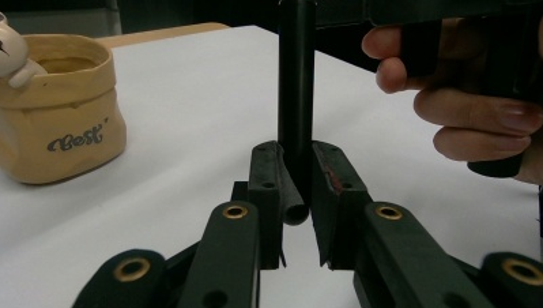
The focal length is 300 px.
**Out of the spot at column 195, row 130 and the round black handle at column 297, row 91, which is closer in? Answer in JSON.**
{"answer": "round black handle at column 297, row 91"}

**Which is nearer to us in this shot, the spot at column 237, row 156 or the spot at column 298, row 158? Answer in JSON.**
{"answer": "spot at column 298, row 158"}

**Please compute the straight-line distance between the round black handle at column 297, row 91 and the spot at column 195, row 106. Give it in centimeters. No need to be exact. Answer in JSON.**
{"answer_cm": 24}

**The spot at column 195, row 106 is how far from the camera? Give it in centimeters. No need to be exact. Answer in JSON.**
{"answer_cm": 31}

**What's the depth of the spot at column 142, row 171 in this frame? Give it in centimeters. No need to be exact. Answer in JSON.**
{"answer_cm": 22}

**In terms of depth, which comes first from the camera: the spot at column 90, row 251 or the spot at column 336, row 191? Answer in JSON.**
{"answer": "spot at column 336, row 191"}

